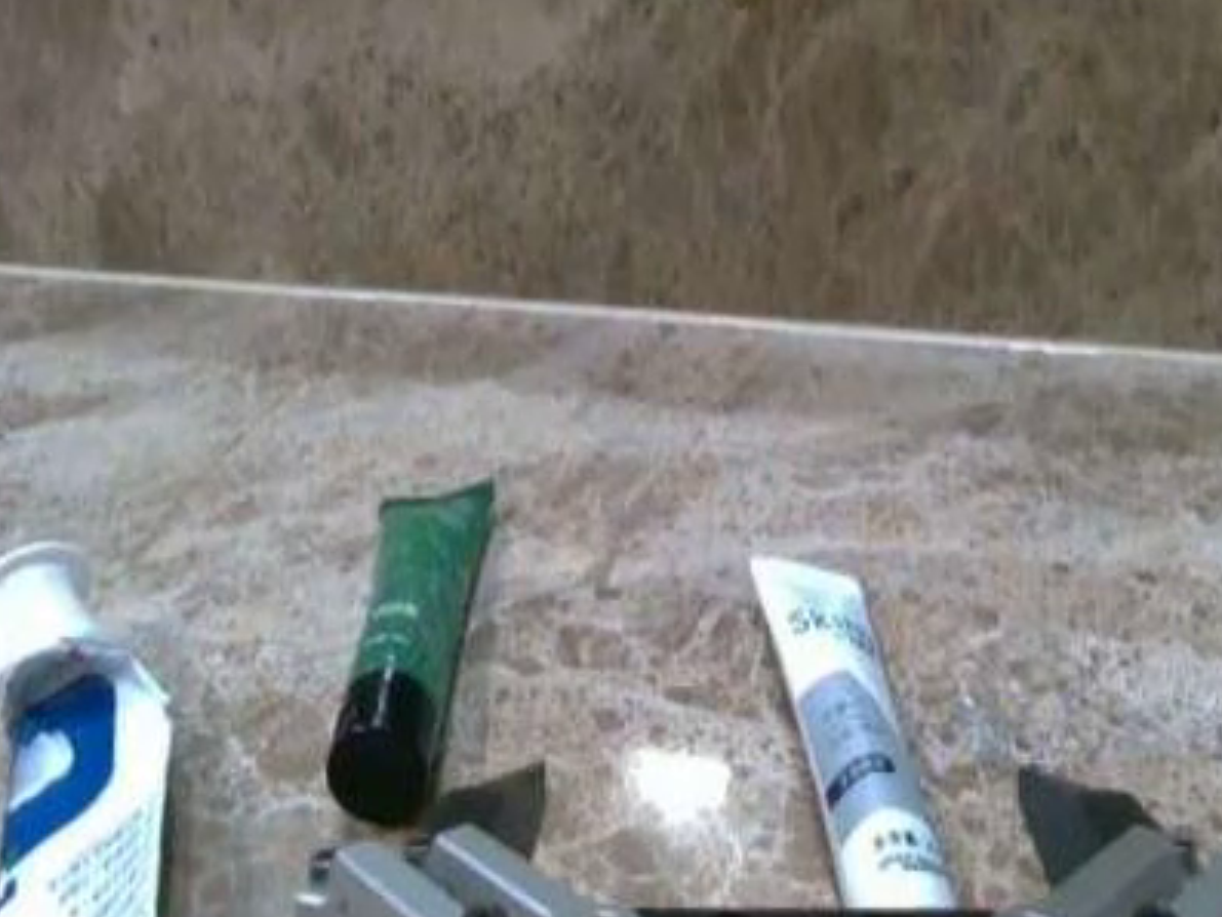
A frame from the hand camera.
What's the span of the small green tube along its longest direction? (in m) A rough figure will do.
0.09 meters
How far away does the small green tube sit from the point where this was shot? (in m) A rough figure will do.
0.24 meters
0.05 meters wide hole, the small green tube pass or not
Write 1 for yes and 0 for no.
1
